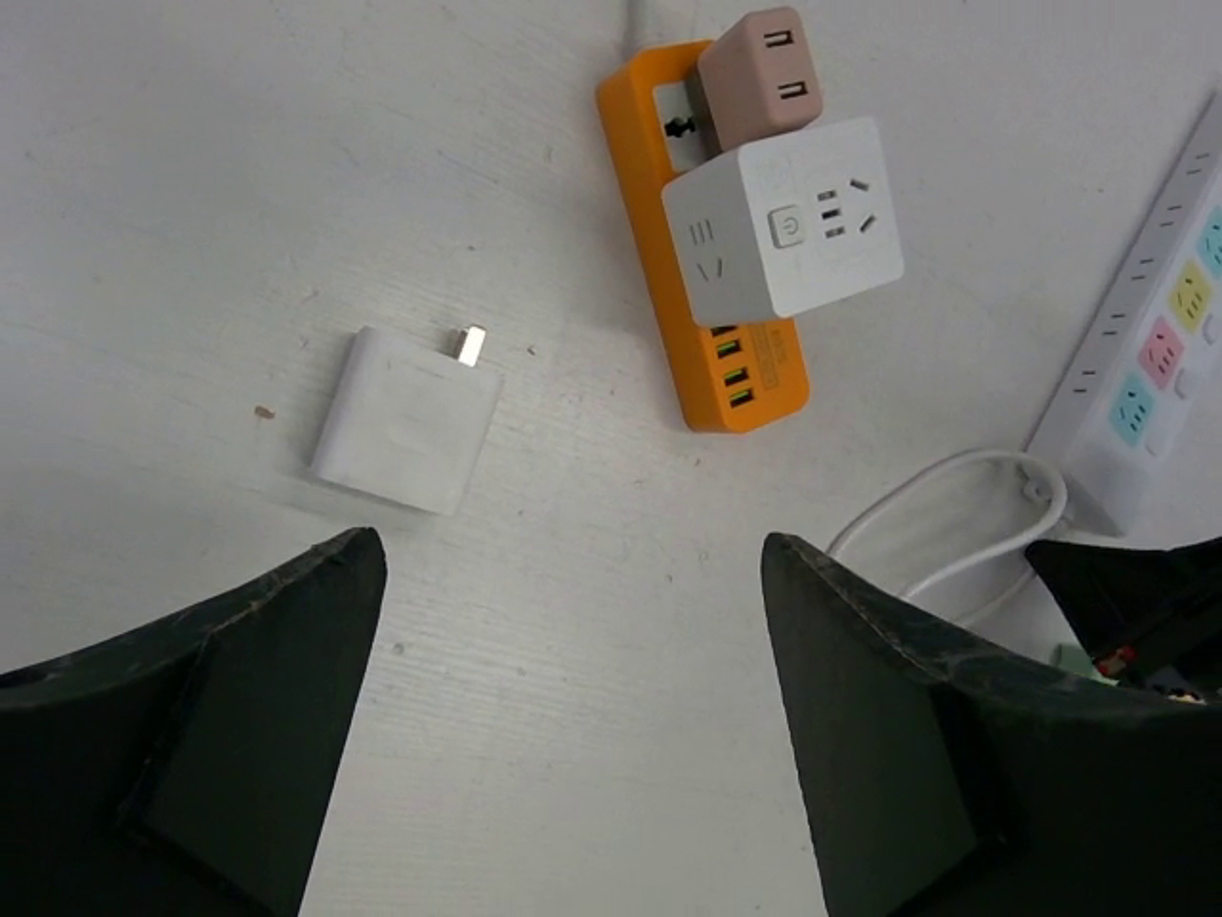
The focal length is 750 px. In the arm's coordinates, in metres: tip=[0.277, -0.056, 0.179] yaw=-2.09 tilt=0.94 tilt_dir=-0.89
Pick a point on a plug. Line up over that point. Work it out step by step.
Plug: pixel (409, 419)
Where the gripper would land: (420, 500)
Offset right in the picture ≈ -0.004 m
Offset up in the picture ≈ 0.029 m
Picture right, in the arm's axes = (cos(yaw), sin(yaw)) = (cos(-2.09), sin(-2.09)) = (-0.496, -0.868)
Picture up, in the arm's axes = (-sin(yaw), cos(yaw)) = (0.868, -0.496)
Move = offset right * picture right + offset up * picture up = -0.004 * (-0.496, -0.868) + 0.029 * (0.868, -0.496) = (0.027, -0.011) m
Goal = tip + move = (0.277, -0.056) + (0.027, -0.011) = (0.304, -0.067) m
Distance to move = sqrt(0.027^2 + (-0.011)^2) = 0.029 m
Lined up already (within 0.02 m)? 0.029 >= 0.02, so no
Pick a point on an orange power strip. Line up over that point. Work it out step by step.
Orange power strip: pixel (739, 377)
Where the gripper would land: (420, 500)
Offset right in the picture ≈ 0.137 m
Offset up in the picture ≈ 0.049 m
Picture right, in the arm's axes = (cos(yaw), sin(yaw)) = (cos(-2.09), sin(-2.09)) = (-0.496, -0.868)
Picture up, in the arm's axes = (-sin(yaw), cos(yaw)) = (0.868, -0.496)
Move = offset right * picture right + offset up * picture up = 0.137 * (-0.496, -0.868) + 0.049 * (0.868, -0.496) = (-0.025, -0.143) m
Goal = tip + move = (0.277, -0.056) + (-0.025, -0.143) = (0.252, -0.199) m
Distance to move = sqrt((-0.025)^2 + (-0.143)^2) = 0.145 m
Lined up already (within 0.02 m)? 0.145 >= 0.02, so no
